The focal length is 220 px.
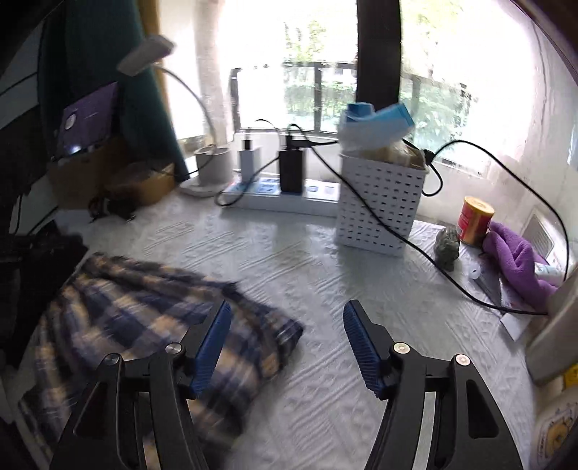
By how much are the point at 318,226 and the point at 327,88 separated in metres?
1.716

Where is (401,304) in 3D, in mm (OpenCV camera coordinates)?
(120, 60, 204)

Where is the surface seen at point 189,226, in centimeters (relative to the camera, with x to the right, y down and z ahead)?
(-15.1, -3.2, 32.2)

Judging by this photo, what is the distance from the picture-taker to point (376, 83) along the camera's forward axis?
24.4 cm

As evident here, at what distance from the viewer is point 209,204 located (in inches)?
14.65

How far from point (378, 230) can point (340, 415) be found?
0.199m

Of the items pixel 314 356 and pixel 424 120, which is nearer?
pixel 314 356

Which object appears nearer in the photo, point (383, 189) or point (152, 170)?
point (383, 189)

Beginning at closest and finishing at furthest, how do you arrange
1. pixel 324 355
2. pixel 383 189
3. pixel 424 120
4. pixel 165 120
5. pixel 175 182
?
pixel 324 355 → pixel 383 189 → pixel 165 120 → pixel 175 182 → pixel 424 120

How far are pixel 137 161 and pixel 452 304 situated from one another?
65.3 centimetres

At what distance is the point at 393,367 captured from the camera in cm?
6.9

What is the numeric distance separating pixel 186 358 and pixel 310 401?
4.71 inches

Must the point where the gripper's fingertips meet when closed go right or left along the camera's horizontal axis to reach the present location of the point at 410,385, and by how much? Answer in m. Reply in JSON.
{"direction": "right", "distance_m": 0.039}

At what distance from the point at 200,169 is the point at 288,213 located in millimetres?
207

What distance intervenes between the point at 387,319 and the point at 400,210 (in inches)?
4.57

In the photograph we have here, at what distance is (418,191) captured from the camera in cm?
19.9

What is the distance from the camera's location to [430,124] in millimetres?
1305

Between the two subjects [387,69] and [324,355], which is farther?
[387,69]

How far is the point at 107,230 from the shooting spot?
32.0 centimetres

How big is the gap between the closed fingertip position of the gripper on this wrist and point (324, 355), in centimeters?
7.7

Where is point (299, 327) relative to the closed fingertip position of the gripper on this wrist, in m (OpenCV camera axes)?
(0.009, 0.033, 0.054)

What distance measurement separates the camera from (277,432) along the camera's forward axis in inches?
4.83

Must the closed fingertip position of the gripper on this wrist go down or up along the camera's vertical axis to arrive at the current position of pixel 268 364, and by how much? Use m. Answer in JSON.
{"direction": "down", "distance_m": 0.051}

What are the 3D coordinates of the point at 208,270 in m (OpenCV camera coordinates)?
(-0.093, 0.028, 0.253)

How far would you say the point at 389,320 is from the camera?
192mm

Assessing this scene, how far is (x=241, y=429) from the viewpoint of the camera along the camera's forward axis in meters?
0.122

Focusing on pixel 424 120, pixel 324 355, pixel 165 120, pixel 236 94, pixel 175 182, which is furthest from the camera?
pixel 236 94
